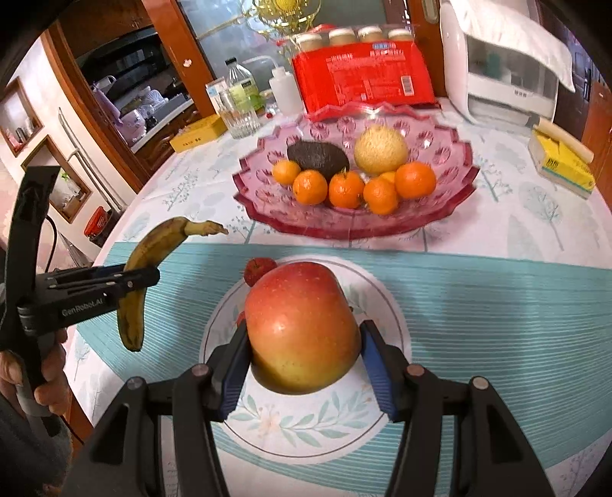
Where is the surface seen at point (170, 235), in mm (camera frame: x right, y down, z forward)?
(-119, -24, 178)

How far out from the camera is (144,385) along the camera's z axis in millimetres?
63

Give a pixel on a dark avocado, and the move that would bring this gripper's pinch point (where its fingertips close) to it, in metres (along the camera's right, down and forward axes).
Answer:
[318, 157], offset (0.012, -0.161, 0.126)

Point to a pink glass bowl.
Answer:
[440,214]

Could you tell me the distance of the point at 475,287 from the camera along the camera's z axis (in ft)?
0.588

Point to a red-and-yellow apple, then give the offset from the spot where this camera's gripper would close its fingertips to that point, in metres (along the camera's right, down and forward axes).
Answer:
(302, 329), offset (-0.003, -0.009, -0.035)

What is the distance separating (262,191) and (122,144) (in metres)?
1.264

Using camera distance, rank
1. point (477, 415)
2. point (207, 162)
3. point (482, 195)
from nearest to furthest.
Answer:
point (477, 415) → point (482, 195) → point (207, 162)

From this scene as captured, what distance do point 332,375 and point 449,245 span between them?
0.628ft

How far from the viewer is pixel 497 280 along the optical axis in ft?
0.573

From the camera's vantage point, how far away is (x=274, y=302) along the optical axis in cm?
10.2

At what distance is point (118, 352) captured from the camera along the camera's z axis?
24.2 cm

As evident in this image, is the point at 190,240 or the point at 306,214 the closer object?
the point at 306,214

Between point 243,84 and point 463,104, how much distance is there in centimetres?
51.7

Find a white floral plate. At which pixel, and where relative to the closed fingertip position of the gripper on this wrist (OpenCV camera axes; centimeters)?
(306,432), offset (-0.1, 10.2, 2.5)

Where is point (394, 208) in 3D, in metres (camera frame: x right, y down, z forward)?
(0.088, -0.055, 0.219)

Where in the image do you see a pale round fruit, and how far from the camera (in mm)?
(381, 149), 226 mm

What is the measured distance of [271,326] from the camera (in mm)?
97

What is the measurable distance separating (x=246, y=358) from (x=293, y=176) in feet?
0.717

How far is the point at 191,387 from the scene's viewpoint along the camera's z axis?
0.216ft

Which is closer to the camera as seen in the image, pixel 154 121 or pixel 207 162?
pixel 207 162

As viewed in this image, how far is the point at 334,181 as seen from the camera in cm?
24.7
